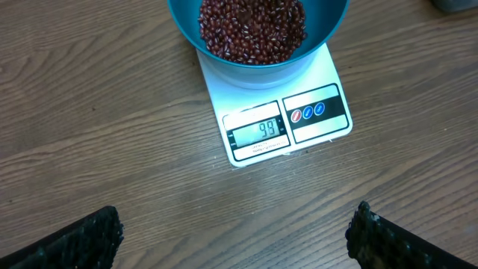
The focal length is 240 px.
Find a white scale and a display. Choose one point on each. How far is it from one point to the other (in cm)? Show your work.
White scale: pixel (281, 109), depth ~ 28.4 cm
Display: pixel (263, 130), depth ~ 28.3 cm
Difference across the image ~ 3.2 cm
Depth difference = 28.4 - 28.3 = 0.1 cm
Distance = sqrt(difference across the image**2 + depth difference**2) = sqrt(3.2**2 + 0.1**2) = 3.2 cm
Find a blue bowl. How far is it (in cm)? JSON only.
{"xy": [324, 10], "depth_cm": 25.0}
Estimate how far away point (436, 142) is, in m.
0.295
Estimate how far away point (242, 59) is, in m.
0.255
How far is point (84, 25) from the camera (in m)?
0.322
